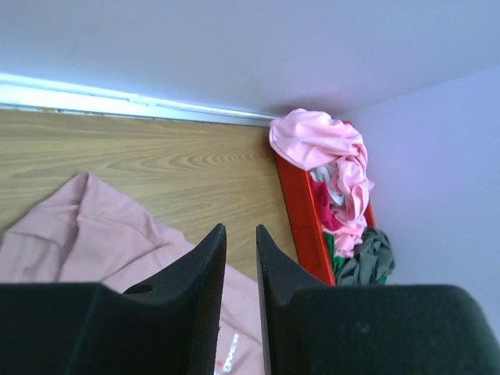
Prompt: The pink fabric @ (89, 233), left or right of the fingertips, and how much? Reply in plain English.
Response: That's 18.3 cm left.

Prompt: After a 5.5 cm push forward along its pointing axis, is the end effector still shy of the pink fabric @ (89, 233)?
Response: Yes

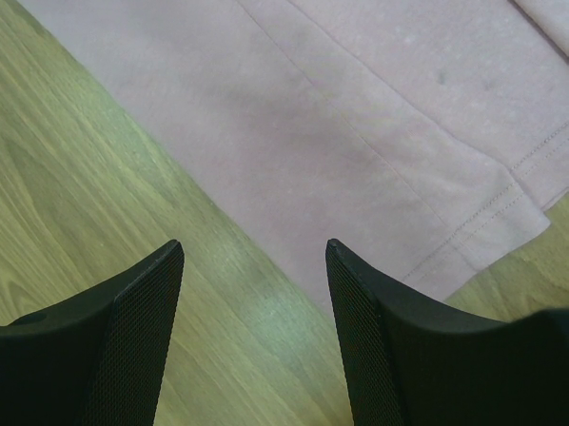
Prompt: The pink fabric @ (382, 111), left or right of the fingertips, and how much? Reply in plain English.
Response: That's 7.0 cm right.

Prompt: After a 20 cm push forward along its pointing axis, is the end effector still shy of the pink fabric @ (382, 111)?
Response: No

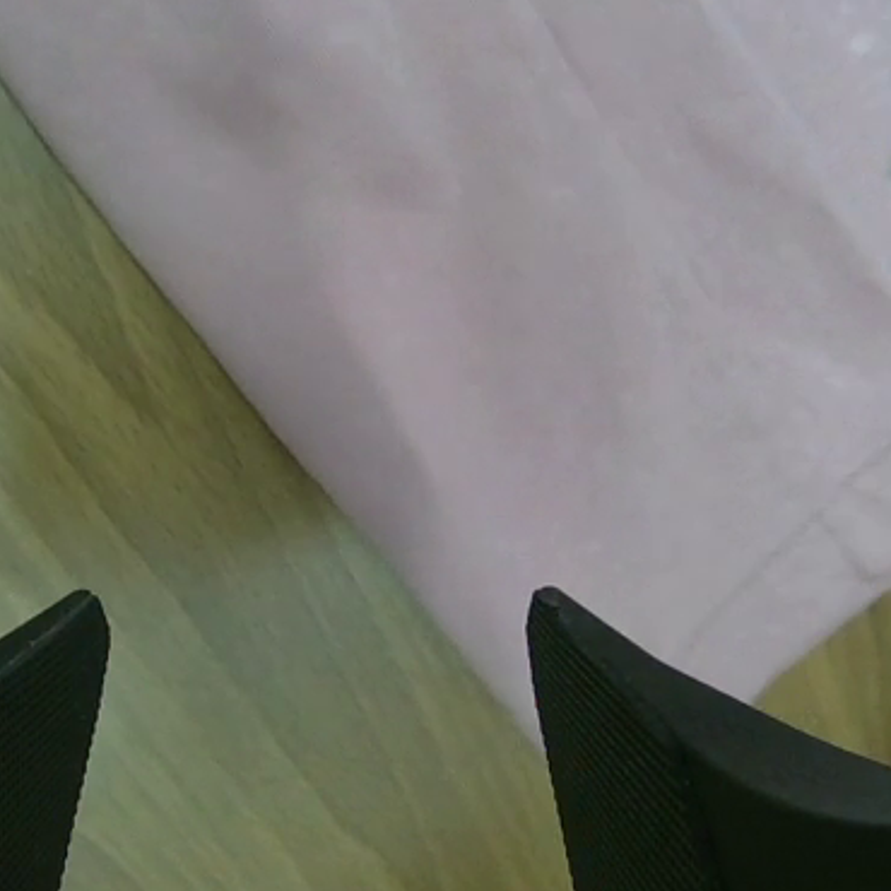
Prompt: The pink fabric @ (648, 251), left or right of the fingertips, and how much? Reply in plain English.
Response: That's 6.7 cm right.

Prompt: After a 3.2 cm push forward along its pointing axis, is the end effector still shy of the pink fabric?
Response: Yes

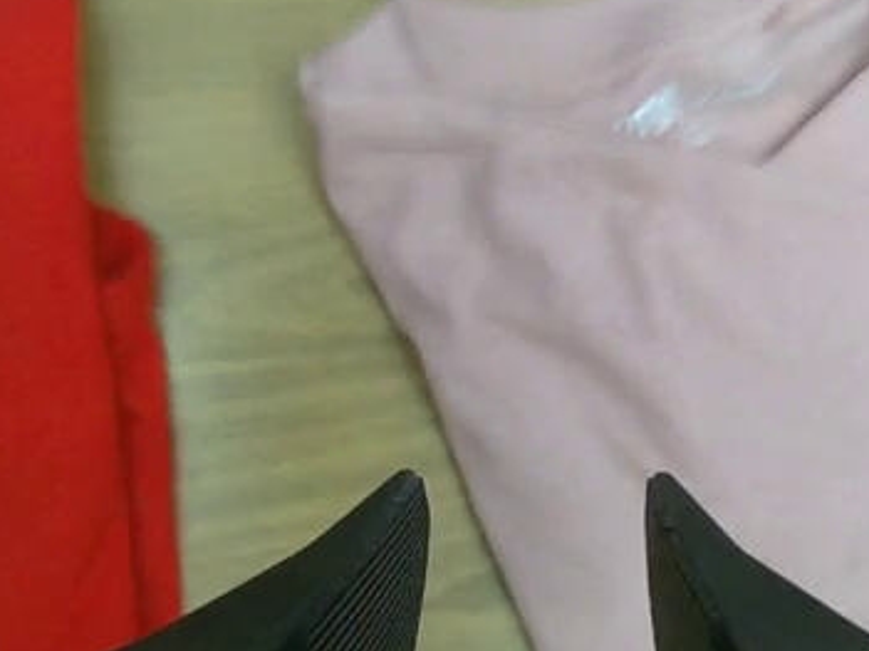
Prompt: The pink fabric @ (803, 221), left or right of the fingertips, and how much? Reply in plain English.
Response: That's 7.6 cm right.

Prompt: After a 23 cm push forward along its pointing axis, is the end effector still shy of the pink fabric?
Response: No

